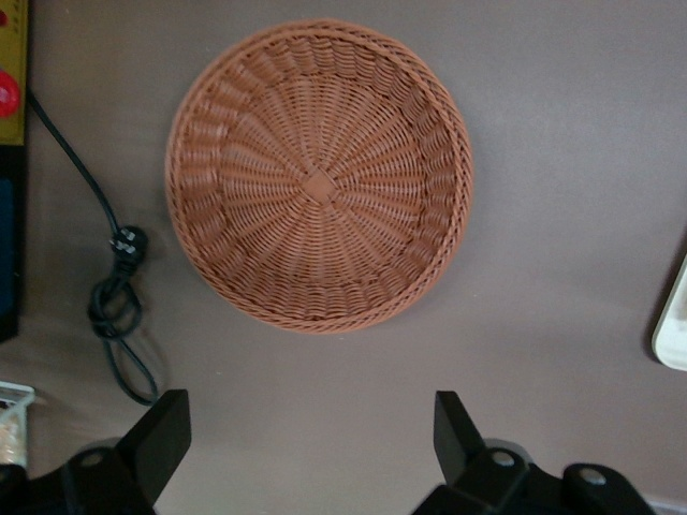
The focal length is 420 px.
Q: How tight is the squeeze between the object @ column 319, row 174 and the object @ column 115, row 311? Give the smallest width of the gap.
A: 61 mm
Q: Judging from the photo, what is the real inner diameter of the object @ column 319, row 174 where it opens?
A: 273 mm
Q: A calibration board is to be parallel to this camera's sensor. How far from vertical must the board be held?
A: 76°
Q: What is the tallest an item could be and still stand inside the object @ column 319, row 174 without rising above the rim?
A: 46 mm
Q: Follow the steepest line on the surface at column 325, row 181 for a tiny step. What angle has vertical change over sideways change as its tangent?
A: 2°
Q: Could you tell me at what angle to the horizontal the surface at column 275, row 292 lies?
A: 58°
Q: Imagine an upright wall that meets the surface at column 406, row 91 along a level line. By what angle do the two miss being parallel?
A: 29°
